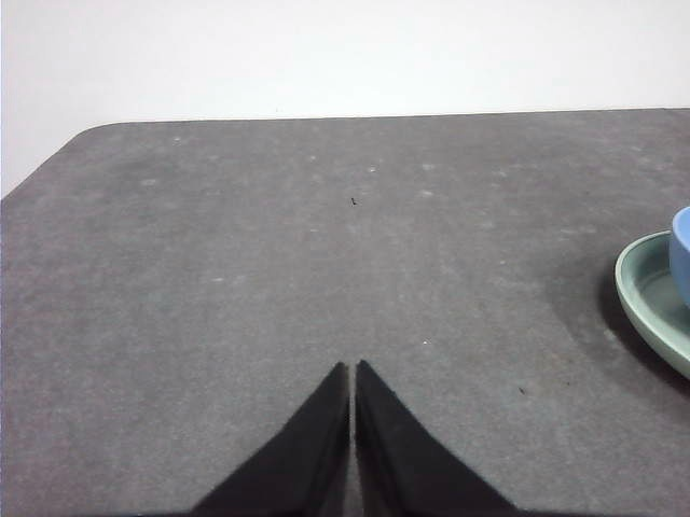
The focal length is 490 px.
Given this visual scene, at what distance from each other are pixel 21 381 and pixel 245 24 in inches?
20.06

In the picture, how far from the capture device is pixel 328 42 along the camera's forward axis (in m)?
0.646

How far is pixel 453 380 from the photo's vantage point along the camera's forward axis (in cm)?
28.0

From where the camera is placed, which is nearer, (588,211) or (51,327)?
(51,327)

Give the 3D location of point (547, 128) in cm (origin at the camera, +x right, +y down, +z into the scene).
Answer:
(26.1, -17.6, 66.1)

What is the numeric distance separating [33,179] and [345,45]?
403mm

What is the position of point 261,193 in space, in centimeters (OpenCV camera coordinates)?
(-9.1, -6.6, 48.8)

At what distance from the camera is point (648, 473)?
0.231 m

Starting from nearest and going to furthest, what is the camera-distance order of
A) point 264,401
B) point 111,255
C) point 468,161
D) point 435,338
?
point 264,401 → point 435,338 → point 111,255 → point 468,161

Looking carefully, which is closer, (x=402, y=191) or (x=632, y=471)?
(x=632, y=471)

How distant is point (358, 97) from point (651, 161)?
1.228ft

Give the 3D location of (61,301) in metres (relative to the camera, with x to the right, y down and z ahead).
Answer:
(-0.201, 0.029, 0.340)

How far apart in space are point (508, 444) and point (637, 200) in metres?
0.341

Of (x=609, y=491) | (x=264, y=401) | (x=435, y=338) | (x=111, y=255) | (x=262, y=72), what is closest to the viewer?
(x=609, y=491)

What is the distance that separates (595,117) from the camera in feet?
2.311

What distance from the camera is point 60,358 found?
29.4 centimetres

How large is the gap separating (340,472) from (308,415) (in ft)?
0.057

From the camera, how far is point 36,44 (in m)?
0.614

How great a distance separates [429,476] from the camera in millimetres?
74

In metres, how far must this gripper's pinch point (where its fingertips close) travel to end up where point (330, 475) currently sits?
0.035

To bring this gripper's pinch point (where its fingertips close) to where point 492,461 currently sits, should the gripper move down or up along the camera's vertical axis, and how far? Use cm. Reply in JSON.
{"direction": "down", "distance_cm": 6.8}

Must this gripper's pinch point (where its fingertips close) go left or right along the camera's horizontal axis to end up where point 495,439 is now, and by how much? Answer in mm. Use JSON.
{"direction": "right", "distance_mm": 70}

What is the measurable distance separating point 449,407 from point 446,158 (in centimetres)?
37.1

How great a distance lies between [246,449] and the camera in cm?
24.1

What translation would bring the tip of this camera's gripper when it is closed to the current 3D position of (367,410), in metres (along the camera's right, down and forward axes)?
(0.002, 0.000, -0.028)

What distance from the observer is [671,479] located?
22.8 centimetres

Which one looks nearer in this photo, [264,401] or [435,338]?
[264,401]
